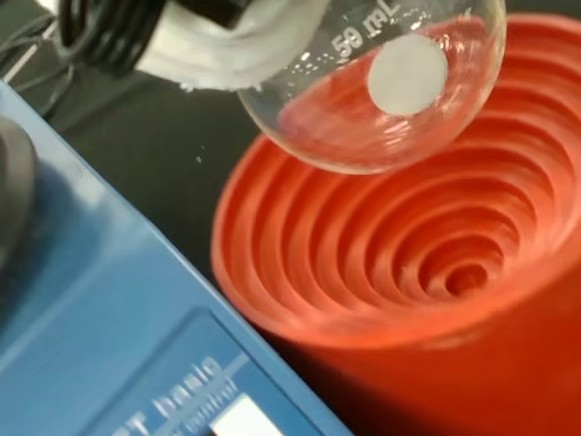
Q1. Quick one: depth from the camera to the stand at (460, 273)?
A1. approximately 20.0 cm

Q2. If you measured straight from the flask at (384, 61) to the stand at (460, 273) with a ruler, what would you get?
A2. approximately 6.3 cm

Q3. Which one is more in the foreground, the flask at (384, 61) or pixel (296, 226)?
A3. the flask at (384, 61)

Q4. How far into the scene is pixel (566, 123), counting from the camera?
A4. approximately 18.1 cm

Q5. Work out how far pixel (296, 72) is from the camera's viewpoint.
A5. approximately 16.4 cm

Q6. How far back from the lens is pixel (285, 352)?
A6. approximately 16.1 cm

